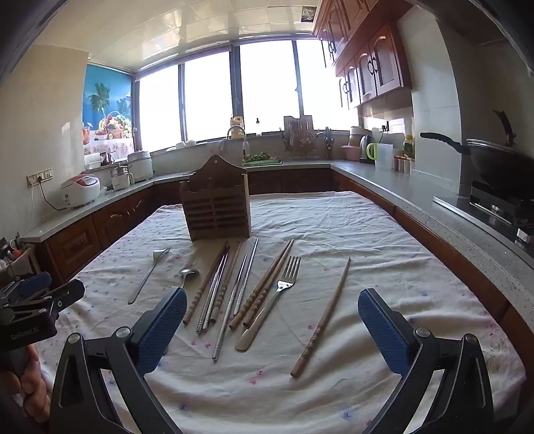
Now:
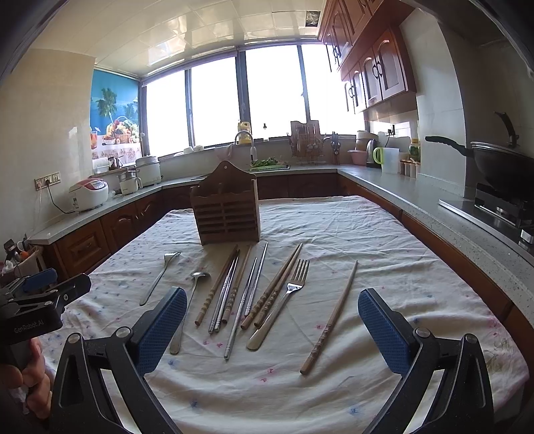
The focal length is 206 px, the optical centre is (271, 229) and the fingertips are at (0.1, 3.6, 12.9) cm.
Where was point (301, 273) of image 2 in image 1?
[292, 271]
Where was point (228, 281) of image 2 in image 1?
[217, 279]
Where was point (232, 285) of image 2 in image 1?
[221, 283]
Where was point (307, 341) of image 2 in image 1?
[298, 342]
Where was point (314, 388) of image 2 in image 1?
[305, 391]
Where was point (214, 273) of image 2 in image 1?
[203, 270]
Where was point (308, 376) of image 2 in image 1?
[299, 379]
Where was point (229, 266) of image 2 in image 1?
[218, 263]
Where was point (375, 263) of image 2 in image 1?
[368, 260]
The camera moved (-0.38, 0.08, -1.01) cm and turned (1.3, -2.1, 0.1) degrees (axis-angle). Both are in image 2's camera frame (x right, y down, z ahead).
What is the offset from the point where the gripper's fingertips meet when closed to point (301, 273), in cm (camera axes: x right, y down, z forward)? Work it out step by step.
Match in image 1: (292, 271)
Lens distortion: small
Without the rotation = (292, 271) rotated by (-1.3, 2.1, -0.1) degrees = (300, 276)
Disparity in y = 276 - 273 = 3 px, too small to triangulate
Depth ≈ 32.9 cm
Right of the camera ≈ 4.9 cm
Down from the camera ≈ 7.3 cm
From the fingertips = (right, down, depth) - fingertips = (4.9, 7.3, 32.9) - (0.1, 3.6, 12.9) = (4.8, 3.7, 20.0) cm
Between the fingers? no
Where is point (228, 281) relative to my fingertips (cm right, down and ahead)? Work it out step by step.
Match in image 1: (217, 279)
Lens distortion: small
Without the rotation = (217, 279) rotated by (-1.3, 2.1, -0.1) degrees = (225, 284)
Disparity in x = 225 - 228 = -3 px, too small to triangulate
Depth ≈ 32.4 cm
Right of the camera ≈ -7.0 cm
Down from the camera ≈ 8.6 cm
From the fingertips = (right, down, depth) - fingertips = (-7.0, 8.6, 32.4) - (0.1, 3.6, 12.9) = (-7.1, 5.0, 19.5) cm
Between the fingers? no
